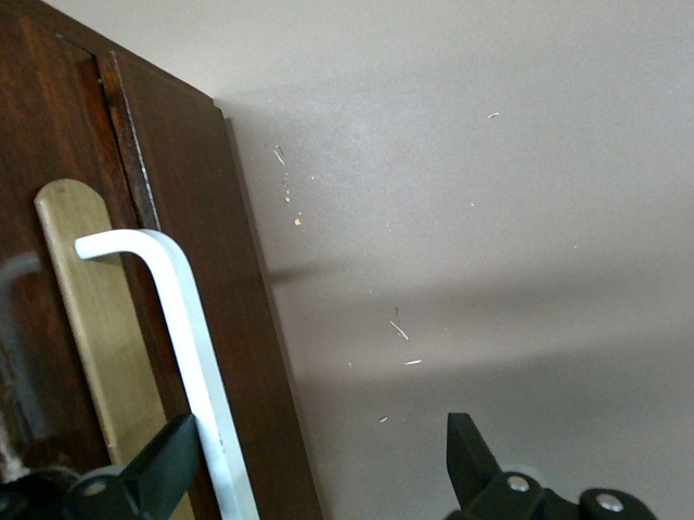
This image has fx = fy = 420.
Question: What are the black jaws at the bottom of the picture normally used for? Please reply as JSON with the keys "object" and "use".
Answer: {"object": "black gripper jaws", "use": "grasping and holding things"}

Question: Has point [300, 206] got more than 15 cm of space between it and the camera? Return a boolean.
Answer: True

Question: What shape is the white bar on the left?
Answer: It is a long straight bar that bends over at the top, like a hook or cane.

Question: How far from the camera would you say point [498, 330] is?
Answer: 27.3 cm

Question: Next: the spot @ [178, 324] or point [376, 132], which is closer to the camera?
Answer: The spot @ [178, 324]

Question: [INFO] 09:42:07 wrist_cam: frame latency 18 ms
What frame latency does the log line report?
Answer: 18 ms

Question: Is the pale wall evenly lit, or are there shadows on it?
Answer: It is unevenly lit, with soft shadows and brighter patches across it.

